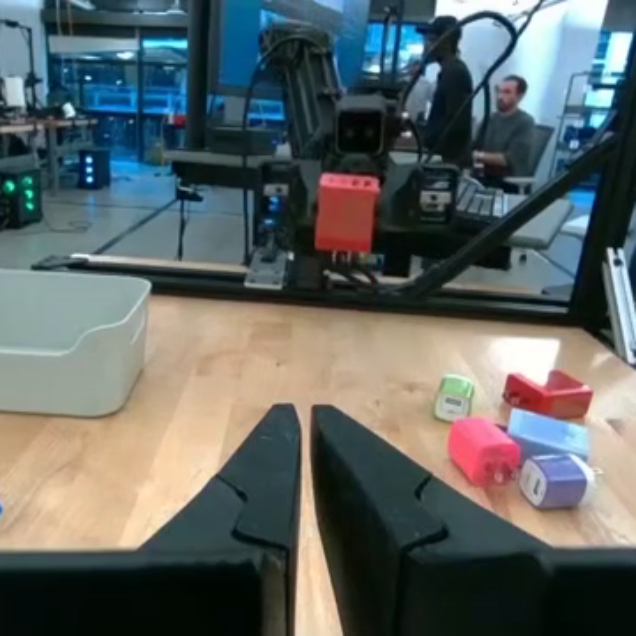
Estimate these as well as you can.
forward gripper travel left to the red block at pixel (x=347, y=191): 394 mm
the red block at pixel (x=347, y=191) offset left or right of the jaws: right: 71 mm
